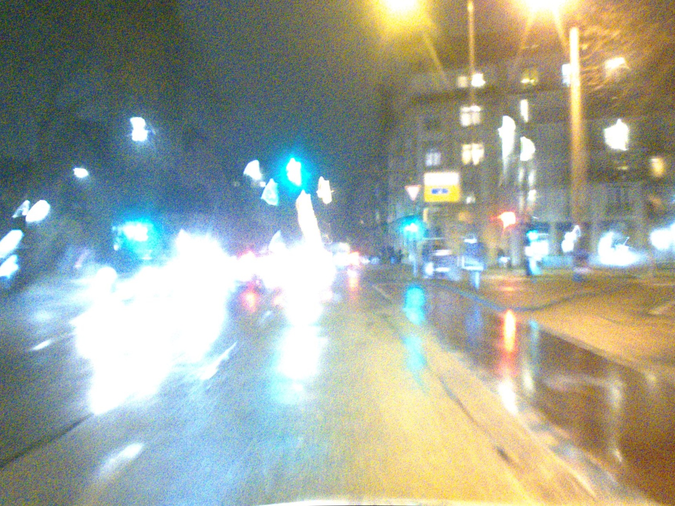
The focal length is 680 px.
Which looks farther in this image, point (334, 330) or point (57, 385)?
point (334, 330)

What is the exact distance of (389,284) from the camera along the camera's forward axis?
29453mm

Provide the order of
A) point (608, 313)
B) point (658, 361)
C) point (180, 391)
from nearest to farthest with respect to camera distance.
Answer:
1. point (180, 391)
2. point (658, 361)
3. point (608, 313)

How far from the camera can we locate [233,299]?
27.3 m

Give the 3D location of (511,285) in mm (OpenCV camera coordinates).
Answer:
(6150, 1079, 23810)

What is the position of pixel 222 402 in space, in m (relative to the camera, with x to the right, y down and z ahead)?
(-1.13, 1.41, 6.79)

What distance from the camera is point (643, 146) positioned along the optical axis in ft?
194

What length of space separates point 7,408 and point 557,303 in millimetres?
14109

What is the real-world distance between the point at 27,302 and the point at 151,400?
20.9 metres

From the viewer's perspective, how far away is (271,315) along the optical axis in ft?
52.8

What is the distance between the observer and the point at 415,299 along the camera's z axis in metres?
36.1

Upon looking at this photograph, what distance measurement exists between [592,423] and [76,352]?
26.3 ft

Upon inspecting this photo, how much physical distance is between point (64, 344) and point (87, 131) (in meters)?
31.7

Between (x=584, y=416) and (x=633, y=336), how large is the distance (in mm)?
5996

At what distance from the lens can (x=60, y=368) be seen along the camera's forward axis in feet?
30.3

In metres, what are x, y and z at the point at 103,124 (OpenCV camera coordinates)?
(-13.55, -7.08, 39.89)

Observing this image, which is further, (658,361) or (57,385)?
(658,361)

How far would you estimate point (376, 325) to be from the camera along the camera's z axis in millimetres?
13886

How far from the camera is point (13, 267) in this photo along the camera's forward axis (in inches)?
1342

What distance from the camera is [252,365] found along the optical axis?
9.01 m

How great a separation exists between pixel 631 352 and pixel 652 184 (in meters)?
59.3

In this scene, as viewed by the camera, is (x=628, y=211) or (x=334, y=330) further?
(x=628, y=211)

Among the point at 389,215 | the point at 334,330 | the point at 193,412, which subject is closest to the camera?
the point at 193,412
